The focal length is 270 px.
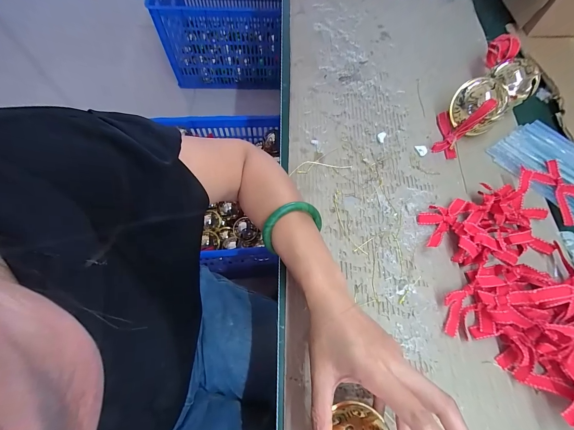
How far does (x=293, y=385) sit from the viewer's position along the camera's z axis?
0.314 m

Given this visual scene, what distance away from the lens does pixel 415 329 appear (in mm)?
338

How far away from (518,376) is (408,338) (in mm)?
123

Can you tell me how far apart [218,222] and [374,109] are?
645 millimetres

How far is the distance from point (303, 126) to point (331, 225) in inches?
6.86

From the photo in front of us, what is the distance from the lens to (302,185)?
409 mm

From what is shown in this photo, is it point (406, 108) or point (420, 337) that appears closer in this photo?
point (420, 337)

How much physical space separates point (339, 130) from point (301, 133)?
0.207 ft

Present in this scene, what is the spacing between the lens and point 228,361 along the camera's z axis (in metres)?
0.455

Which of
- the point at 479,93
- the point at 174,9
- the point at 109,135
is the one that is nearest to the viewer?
the point at 109,135

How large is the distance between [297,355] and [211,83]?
143.1cm

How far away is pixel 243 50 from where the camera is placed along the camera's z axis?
4.326ft

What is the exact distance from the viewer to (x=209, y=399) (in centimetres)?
46.4

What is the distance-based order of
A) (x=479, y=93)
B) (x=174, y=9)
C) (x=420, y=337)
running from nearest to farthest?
1. (x=420, y=337)
2. (x=479, y=93)
3. (x=174, y=9)

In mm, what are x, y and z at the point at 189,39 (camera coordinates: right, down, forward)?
(-470, -845, 1315)

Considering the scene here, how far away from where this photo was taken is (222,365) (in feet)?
1.495

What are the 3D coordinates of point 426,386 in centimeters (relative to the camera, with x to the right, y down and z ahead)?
(11.4, 13.9, 22.3)

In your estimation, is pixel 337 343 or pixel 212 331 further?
pixel 212 331

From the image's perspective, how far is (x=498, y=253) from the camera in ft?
1.209

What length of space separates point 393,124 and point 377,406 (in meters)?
0.397

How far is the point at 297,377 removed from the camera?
316 mm

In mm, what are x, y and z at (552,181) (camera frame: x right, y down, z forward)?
(398, -51, 410)

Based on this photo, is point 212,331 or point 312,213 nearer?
point 312,213
